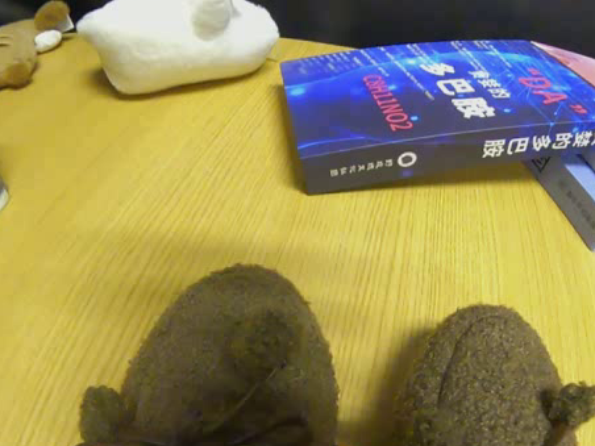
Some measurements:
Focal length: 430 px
[INFO] nearer item, the small brown toy @ (5, 57) vs the round wooden bench @ (203, 224): the round wooden bench
[INFO] the spot at pixel (565, 76) vs the spot at pixel (416, 392) depth delta: 166 millimetres
[INFO] line length the small brown toy @ (5, 57) to the spot at pixel (377, 24): 507 millimetres
[INFO] depth at the spot at pixel (532, 29): 521 millimetres
[INFO] dist the round wooden bench @ (203, 224) to the white plush toy @ (178, 33): 210 millimetres
[INFO] the spot at pixel (127, 62) distance from viewpoint: 347 millimetres
[INFO] distance camera to the white plush toy @ (178, 33): 340 millimetres
